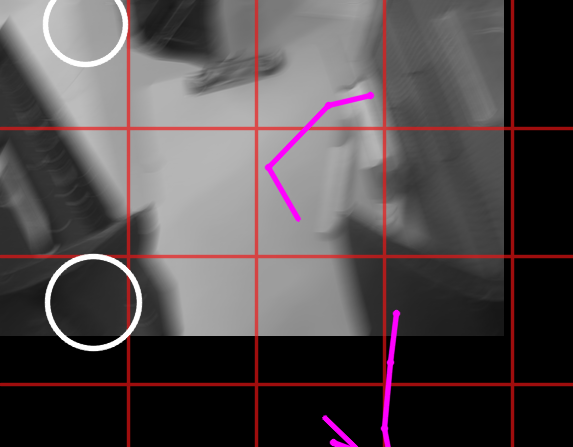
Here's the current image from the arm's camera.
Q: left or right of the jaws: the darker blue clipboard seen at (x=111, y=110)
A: left
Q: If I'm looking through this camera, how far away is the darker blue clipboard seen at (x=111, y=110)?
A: 38.6 cm
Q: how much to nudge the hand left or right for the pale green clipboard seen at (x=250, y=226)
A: right 0.4 cm
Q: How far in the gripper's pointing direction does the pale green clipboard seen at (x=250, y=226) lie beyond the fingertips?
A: 9.0 cm
